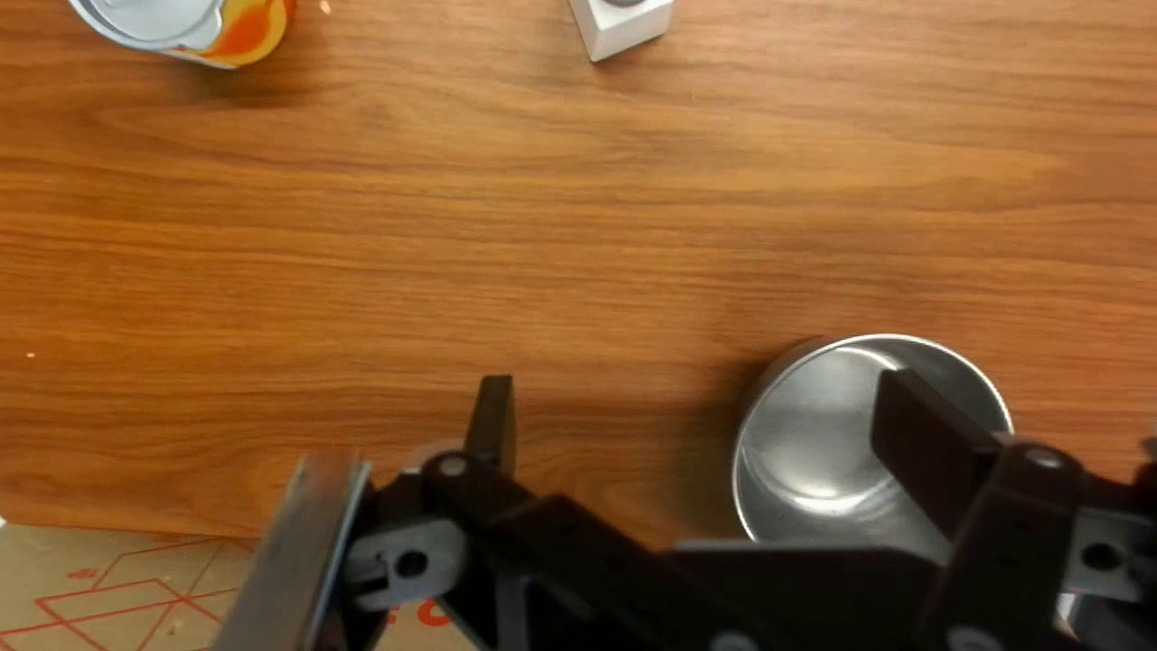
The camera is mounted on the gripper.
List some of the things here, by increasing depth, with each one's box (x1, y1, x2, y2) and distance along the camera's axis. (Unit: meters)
- metal cup: [732, 335, 1012, 561]; 0.348 m
- cardboard box: [0, 524, 474, 651]; 0.348 m

